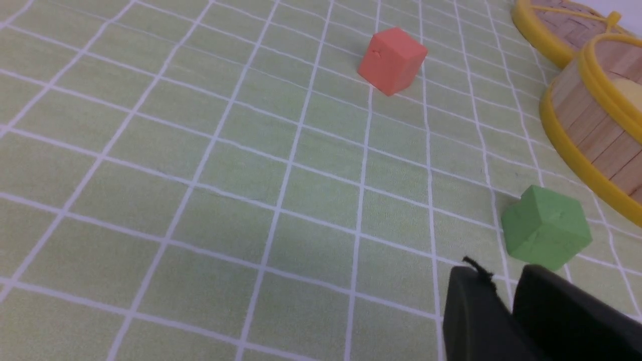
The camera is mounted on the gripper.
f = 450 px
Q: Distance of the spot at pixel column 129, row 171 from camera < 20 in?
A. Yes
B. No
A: A
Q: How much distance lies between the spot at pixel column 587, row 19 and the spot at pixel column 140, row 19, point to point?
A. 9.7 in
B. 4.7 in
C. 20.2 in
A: C
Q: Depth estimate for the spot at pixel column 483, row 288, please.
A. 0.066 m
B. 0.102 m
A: B
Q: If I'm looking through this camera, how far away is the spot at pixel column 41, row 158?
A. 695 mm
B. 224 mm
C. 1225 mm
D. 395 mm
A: B
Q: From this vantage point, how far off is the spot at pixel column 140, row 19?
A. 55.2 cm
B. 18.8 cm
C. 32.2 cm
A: C
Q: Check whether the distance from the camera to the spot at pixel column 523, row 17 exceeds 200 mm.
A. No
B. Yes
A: B
